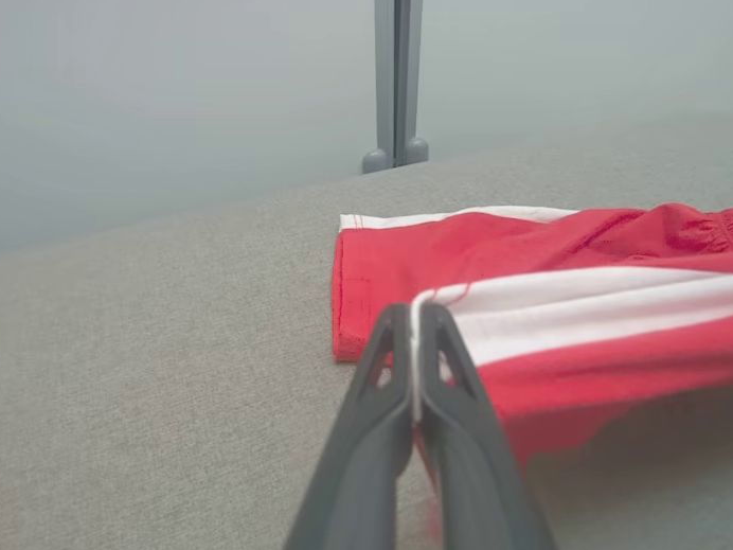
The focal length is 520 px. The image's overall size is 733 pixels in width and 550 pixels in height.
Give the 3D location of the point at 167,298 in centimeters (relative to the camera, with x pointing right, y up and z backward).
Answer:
(-13.2, -1.6, -36.3)

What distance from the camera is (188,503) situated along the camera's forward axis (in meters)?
0.25

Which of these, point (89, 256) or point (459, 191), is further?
point (459, 191)

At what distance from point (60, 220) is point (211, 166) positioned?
19.2 cm

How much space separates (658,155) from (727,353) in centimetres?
43.1

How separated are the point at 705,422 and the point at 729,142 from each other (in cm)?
41.4

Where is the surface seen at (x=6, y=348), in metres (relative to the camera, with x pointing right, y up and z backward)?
(-0.220, -0.045, -0.338)

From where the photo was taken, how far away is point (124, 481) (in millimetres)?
261

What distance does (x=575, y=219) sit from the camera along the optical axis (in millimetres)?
370

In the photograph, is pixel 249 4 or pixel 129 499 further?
pixel 249 4

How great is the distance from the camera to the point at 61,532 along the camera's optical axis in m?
0.24

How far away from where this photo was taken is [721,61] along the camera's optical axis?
0.96 m

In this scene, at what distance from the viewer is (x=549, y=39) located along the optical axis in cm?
79.9

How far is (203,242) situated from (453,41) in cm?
51.9

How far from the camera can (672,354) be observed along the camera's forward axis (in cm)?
14.7

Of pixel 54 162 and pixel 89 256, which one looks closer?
pixel 89 256

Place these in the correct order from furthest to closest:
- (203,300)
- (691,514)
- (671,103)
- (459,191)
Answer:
(671,103)
(459,191)
(203,300)
(691,514)

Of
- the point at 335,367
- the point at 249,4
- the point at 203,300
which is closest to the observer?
the point at 335,367

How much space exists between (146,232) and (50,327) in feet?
0.38

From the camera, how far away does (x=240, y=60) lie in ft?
2.14

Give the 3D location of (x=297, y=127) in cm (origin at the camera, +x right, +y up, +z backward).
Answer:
(-9.3, 20.2, -73.0)

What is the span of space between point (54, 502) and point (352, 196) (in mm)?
306

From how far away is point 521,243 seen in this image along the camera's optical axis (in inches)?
14.27
